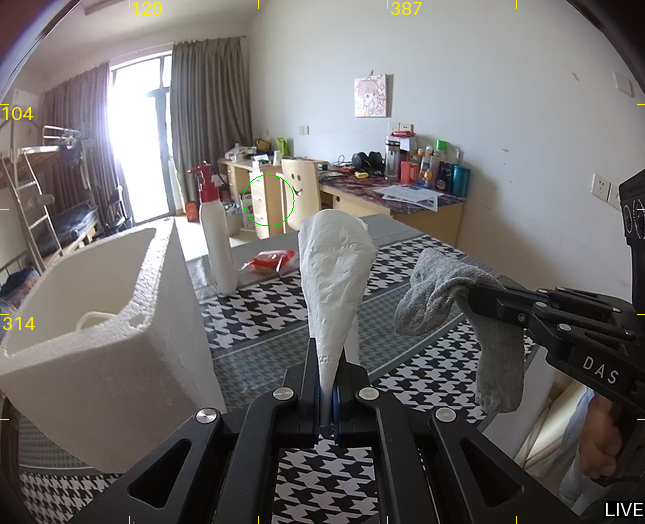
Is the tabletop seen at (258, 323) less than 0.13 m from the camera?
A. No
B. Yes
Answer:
A.
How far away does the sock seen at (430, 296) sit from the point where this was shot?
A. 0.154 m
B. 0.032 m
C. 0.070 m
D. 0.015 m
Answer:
A.
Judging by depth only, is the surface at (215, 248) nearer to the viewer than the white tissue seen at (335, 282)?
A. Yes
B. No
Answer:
B.
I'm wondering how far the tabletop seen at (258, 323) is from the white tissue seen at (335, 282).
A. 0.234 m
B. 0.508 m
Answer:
A.
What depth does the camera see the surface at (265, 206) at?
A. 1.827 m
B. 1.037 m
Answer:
A.
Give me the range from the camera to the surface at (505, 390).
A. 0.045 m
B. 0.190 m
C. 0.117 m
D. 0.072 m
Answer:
C.
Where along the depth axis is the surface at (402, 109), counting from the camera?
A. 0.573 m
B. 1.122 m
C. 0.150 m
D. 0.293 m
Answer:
B.
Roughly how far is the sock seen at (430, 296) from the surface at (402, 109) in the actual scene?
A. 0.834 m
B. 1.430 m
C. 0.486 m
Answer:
B.
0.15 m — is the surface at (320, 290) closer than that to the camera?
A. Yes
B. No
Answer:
A.
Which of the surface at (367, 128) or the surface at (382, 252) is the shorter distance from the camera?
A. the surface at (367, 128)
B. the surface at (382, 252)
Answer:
B.
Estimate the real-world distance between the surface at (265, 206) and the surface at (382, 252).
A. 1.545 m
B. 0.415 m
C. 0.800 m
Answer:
A.
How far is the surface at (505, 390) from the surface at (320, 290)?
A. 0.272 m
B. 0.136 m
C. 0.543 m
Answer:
B.
